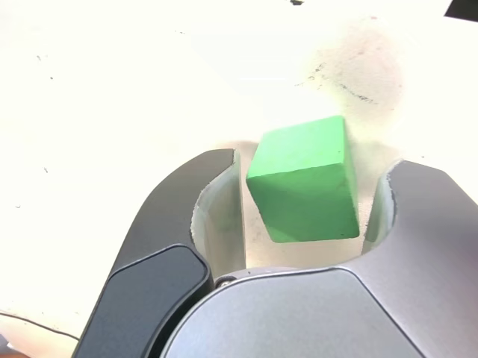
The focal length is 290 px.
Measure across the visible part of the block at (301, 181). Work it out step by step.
True size: about 5.4 cm
Endpoints: (290, 126), (313, 240)
Size in pixels = sqrt((313 - 290)^2 + (240 - 126)^2) = 116 px
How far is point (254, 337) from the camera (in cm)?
5.0
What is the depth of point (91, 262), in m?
0.289
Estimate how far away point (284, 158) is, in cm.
11.9
